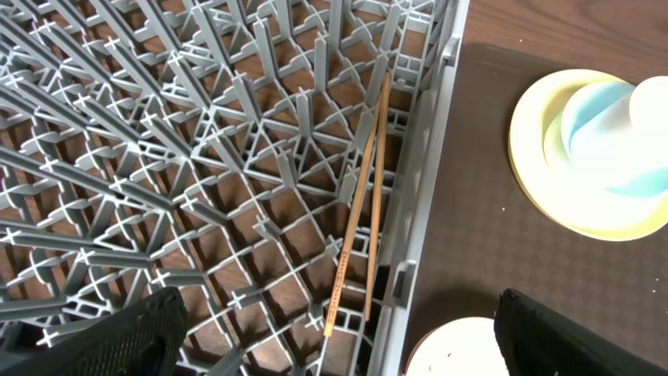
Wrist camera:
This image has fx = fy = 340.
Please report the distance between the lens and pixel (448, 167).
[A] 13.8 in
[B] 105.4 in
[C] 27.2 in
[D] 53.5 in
[A] 13.8 in
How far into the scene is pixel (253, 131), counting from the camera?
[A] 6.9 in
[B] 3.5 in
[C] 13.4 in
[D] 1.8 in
[C] 13.4 in
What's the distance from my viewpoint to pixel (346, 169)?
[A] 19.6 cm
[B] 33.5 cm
[B] 33.5 cm
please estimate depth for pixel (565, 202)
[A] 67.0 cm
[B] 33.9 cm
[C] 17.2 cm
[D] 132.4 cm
[B] 33.9 cm
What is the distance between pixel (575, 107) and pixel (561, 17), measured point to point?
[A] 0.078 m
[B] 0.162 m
[B] 0.162 m
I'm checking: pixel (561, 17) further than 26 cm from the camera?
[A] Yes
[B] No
[A] Yes
